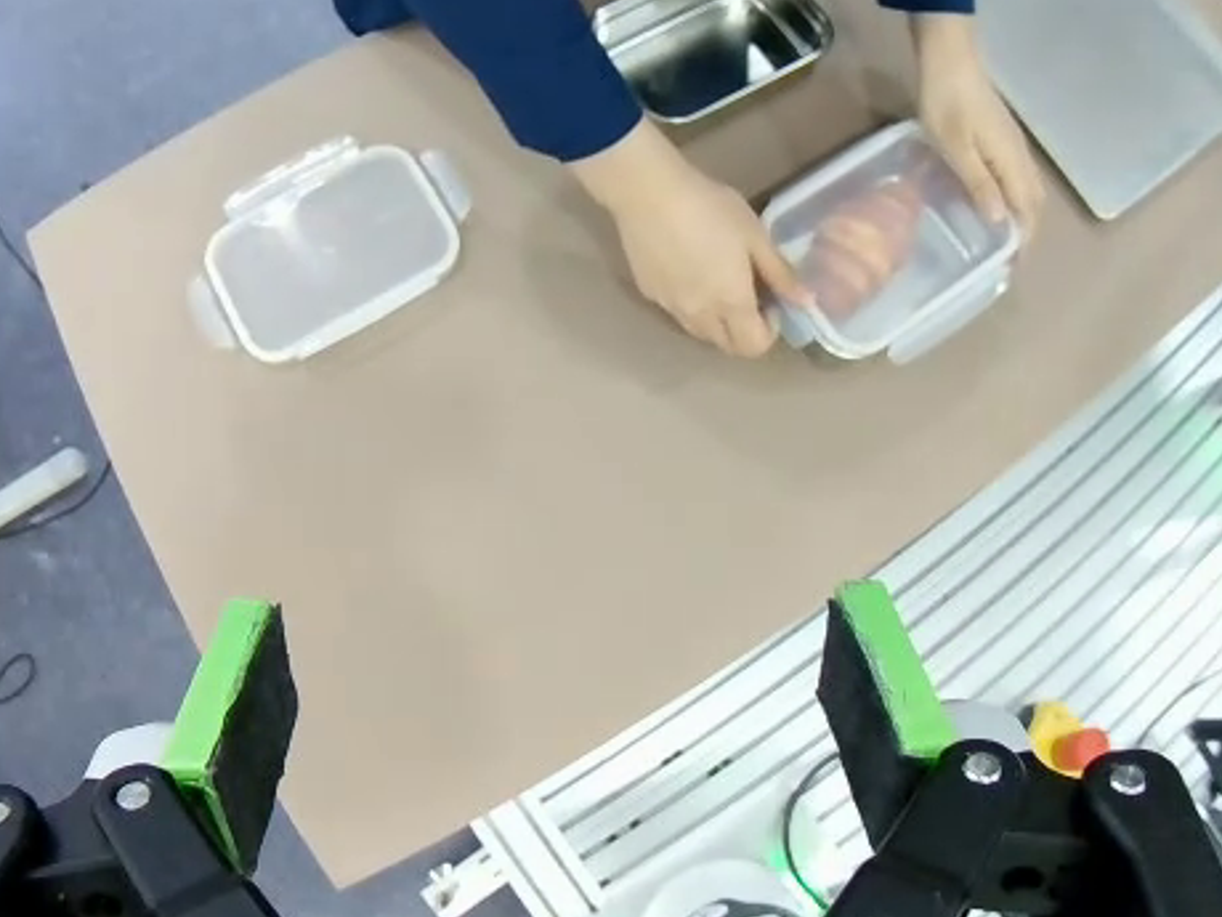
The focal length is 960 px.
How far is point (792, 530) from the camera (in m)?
0.674
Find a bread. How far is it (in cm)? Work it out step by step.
Pixel: (856, 253)
Edges: (836, 209), (892, 277)
Span in pixels = √((892 − 836)² + (277 − 209)²) = 88 px
True span ≈ 6.7 cm
Distance from the camera = focal length × true span / span in pixels = 960 × 6.7 / 88 = 73.1 cm
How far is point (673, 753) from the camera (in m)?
0.755
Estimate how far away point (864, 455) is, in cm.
69.1
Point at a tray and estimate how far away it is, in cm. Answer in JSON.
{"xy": [726, 27], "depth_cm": 81.2}
